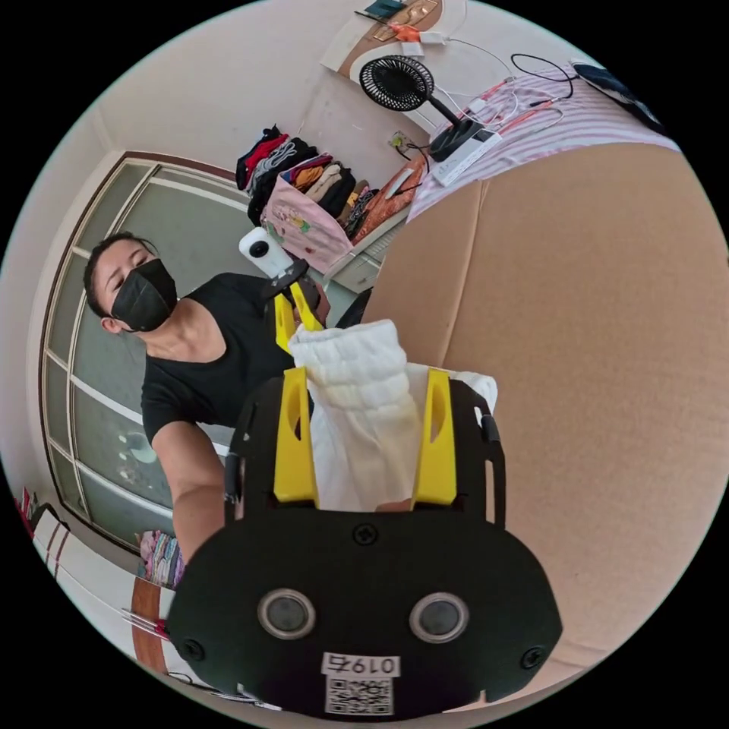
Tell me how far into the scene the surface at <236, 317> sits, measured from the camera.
68.1 cm.

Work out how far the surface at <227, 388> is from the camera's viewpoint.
63.7 cm.

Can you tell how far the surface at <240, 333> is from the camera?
68.5 cm.

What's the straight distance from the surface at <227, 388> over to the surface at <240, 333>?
20.0 cm.

